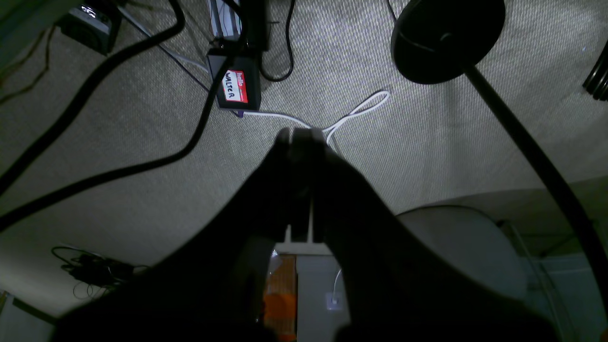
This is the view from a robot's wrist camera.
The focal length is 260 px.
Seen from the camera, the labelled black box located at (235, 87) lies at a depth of 58.8 centimeters.
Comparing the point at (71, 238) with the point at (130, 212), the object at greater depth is the point at (71, 238).
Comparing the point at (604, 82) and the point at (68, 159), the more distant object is the point at (68, 159).
